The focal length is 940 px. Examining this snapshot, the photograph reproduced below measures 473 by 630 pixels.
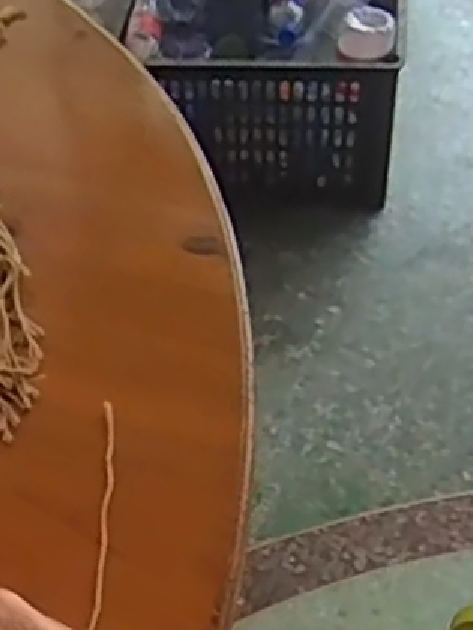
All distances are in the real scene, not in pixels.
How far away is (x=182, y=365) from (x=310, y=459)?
2.964 ft

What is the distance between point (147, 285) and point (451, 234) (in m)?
1.25

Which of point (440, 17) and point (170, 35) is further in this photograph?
point (440, 17)

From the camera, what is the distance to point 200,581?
39.3 centimetres

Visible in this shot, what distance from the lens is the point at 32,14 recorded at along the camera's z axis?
2.427 ft

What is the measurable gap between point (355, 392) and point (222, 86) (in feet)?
1.82

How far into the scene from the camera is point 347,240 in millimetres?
1690

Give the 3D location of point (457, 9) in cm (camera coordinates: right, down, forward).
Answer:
(48.9, -67.9, 222.0)

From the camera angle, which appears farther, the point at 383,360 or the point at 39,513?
the point at 383,360

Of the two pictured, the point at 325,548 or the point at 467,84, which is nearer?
the point at 325,548

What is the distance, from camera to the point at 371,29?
5.028 feet

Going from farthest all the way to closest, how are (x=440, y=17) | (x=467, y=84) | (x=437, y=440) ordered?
(x=440, y=17), (x=467, y=84), (x=437, y=440)

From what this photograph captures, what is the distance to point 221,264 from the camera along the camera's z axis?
1.754 feet

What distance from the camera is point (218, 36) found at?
169.2cm

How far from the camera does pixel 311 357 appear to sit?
147.3cm

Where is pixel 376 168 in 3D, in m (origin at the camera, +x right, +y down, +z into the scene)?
(0.245, -0.256, 1.718)

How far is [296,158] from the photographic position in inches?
65.42

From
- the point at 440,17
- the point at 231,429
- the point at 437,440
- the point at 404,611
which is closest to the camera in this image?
the point at 231,429

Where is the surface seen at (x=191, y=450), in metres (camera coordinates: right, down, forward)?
(-0.021, 0.064, 0.440)

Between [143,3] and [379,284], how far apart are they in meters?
0.62

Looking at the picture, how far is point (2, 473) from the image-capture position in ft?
1.43

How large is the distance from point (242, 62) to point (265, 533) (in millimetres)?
769

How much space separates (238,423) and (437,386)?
3.486 ft
